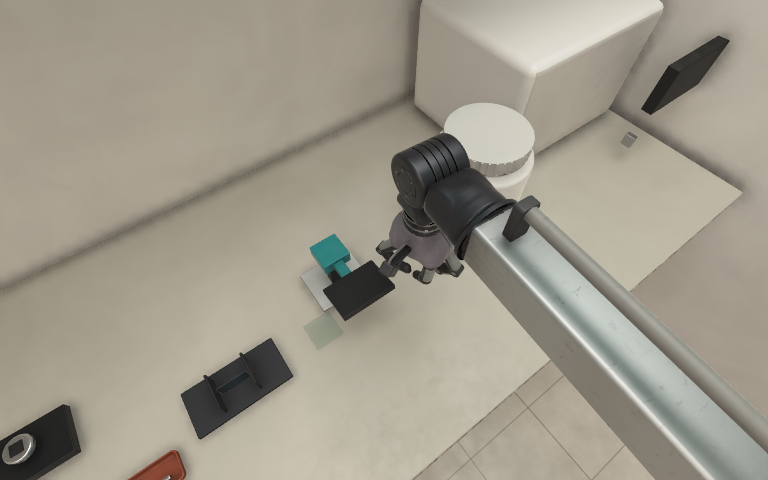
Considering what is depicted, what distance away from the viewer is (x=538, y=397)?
5.105 ft

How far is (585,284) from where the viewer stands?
34.4 centimetres

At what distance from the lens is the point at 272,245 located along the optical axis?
89.0cm

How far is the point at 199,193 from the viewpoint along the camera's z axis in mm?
972

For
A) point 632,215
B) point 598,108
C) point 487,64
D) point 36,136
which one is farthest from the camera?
point 598,108

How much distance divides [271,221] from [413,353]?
1.469 ft

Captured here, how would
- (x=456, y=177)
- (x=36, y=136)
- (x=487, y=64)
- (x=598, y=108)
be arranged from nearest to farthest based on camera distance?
(x=456, y=177) → (x=36, y=136) → (x=487, y=64) → (x=598, y=108)

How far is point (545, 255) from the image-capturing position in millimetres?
360

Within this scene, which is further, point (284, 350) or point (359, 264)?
point (359, 264)

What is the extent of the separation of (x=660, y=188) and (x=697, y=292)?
48.9cm

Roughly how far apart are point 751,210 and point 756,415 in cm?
104.1

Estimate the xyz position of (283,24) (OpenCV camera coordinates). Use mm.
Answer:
(-206, -441, 808)

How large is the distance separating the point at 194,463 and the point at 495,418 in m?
1.18

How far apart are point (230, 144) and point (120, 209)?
0.28 m

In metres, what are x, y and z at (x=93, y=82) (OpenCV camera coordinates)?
(-0.500, -0.271, 0.680)

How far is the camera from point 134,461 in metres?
0.66

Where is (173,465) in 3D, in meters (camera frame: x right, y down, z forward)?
(-0.345, 0.370, 0.648)

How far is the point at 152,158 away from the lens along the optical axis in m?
0.84

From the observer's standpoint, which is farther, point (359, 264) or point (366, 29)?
point (366, 29)

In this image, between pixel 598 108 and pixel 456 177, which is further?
pixel 598 108

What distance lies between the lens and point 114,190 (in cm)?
83.6

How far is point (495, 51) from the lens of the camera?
80.2 centimetres

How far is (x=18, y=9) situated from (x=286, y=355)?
0.67 metres
